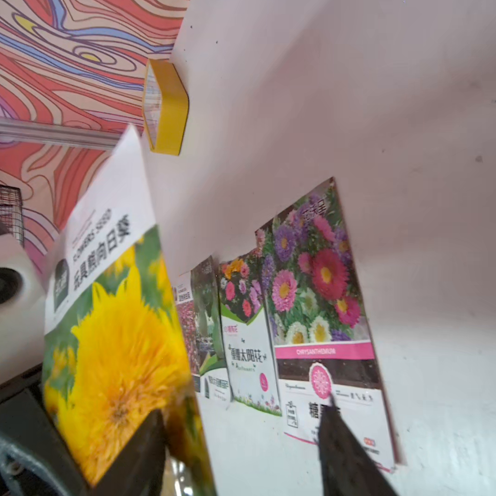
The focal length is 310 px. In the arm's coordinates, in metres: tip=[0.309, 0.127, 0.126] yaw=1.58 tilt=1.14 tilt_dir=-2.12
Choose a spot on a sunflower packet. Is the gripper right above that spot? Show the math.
Sunflower packet: pixel (116, 359)
Spot straight below the gripper: (459, 366)
Gap right in the image ≈ -0.034 m
Gap up in the image ≈ 0.014 m
Image right, in the arm's axes = (cos(yaw), sin(yaw)) = (cos(1.58), sin(1.58)) = (-0.009, 1.000)
Image up, in the arm's axes = (-sin(yaw), cos(yaw)) = (-1.000, -0.009)
Move = gap right × image right + gap up × image up = -0.034 × (-0.009, 1.000) + 0.014 × (-1.000, -0.009) = (-0.014, -0.034) m
Goal = tip + move = (0.309, 0.127) + (-0.014, -0.034) = (0.295, 0.093) m
Distance to move = √((-0.014)² + (-0.034)²) = 0.037 m
Lined up (within 0.02 m)? 0.037 ≥ 0.02, so no
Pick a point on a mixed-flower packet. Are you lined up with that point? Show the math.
Mixed-flower packet: pixel (245, 333)
Spot straight below the gripper: (459, 366)
Gap right in the image ≈ -0.217 m
Gap up in the image ≈ -0.028 m (as if seen from straight overhead; perspective puts the point's pixel above the landing spot)
Image right, in the arm's axes = (cos(yaw), sin(yaw)) = (cos(1.58), sin(1.58)) = (-0.009, 1.000)
Image up, in the arm's axes = (-sin(yaw), cos(yaw)) = (-1.000, -0.009)
Move = gap right × image right + gap up × image up = -0.217 × (-0.009, 1.000) + (-0.028) × (-1.000, -0.009) = (0.030, -0.217) m
Goal = tip + move = (0.309, 0.127) + (0.030, -0.217) = (0.339, -0.090) m
Distance to move = √(0.030² + (-0.217)²) = 0.219 m
Lined up (within 0.02 m)? 0.219 ≥ 0.02, so no
